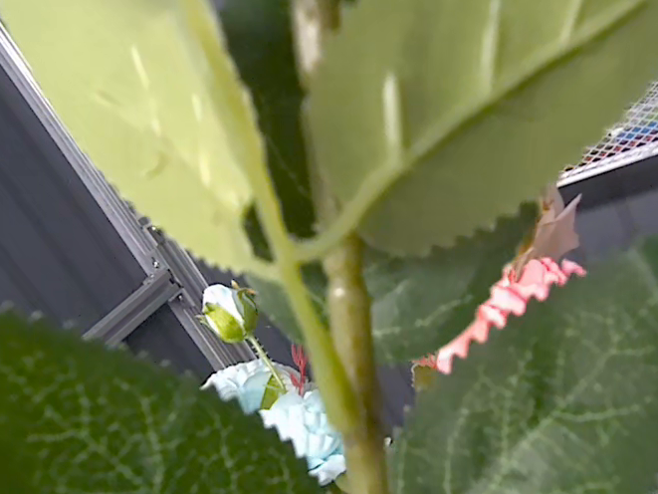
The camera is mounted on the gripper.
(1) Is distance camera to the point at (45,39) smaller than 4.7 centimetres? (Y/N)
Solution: N
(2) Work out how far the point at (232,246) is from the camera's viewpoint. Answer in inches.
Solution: It's about 3.0 inches away.
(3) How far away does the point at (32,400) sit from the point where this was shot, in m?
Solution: 0.072 metres, roughly.
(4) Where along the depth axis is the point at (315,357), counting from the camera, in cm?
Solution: I'd estimate 7.8 centimetres.
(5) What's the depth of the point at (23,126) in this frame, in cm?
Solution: Approximately 89.7 centimetres.
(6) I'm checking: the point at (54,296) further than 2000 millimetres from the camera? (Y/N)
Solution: N
